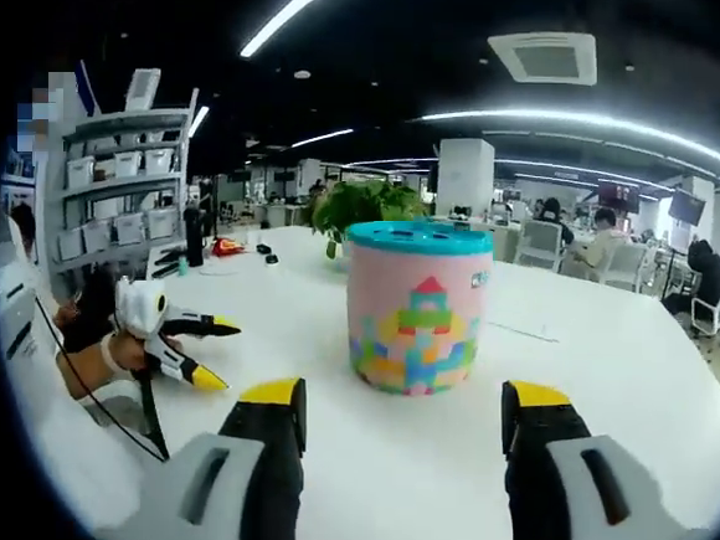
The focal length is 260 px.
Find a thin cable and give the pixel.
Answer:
(523,332)

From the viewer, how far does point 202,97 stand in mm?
2858

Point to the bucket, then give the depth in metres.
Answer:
[417, 304], 0.267 metres

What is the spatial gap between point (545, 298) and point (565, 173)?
5.66 m

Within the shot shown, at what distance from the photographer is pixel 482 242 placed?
0.26m

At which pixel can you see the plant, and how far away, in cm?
[361,205], 70.2 cm

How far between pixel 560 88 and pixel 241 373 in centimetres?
381.2

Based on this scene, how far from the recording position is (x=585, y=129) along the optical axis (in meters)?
2.88

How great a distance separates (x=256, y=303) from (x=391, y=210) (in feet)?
1.38

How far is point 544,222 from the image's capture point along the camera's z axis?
217.6 cm

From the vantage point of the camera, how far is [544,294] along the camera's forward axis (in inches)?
24.52

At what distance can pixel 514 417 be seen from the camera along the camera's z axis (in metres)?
0.07

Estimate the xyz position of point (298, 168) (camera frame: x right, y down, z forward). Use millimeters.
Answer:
(-1599, -2530, 6091)

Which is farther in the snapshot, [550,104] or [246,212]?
[246,212]

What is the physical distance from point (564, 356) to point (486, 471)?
11.26 inches

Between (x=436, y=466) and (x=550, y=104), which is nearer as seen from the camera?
(x=436, y=466)

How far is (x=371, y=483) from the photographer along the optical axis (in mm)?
182

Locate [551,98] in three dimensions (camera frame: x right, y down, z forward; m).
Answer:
(2.458, -2.322, 2.190)

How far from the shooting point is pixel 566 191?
410.7 centimetres
